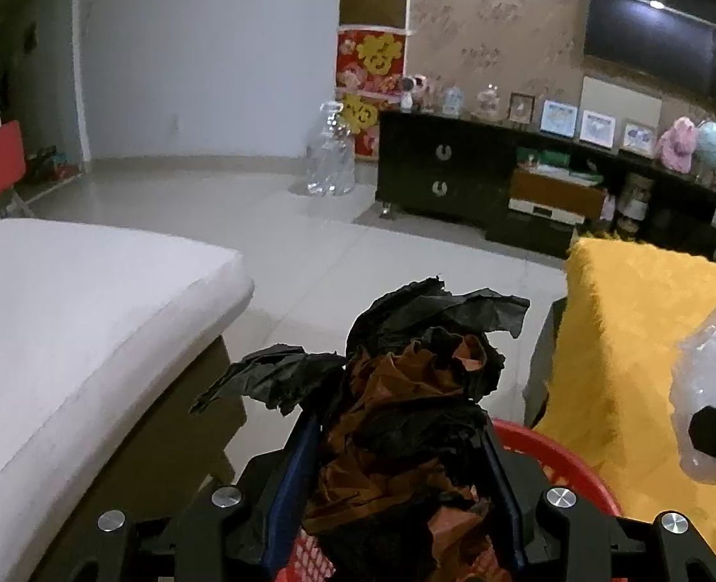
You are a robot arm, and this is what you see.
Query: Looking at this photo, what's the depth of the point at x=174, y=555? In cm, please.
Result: That's 6 cm.
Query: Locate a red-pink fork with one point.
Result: This image doesn't seem to have a red-pink fork in it.
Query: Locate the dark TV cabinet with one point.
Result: x=455, y=168
